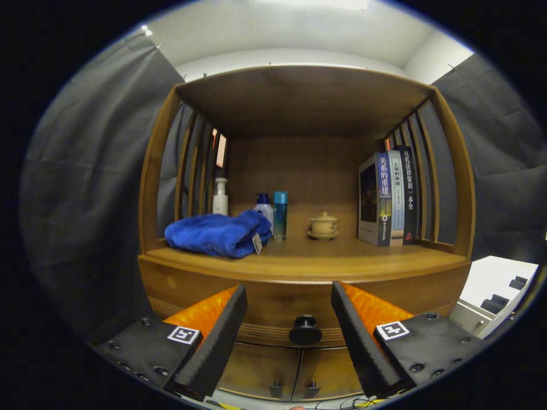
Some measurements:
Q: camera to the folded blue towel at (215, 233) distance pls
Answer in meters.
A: 0.288 meters.
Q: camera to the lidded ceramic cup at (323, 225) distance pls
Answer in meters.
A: 0.480 meters.
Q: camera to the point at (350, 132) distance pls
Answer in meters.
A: 0.548 meters.
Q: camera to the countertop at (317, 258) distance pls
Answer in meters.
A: 0.295 meters.
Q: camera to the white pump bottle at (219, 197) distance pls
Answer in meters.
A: 0.527 meters.
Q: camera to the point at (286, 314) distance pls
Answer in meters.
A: 0.205 meters.
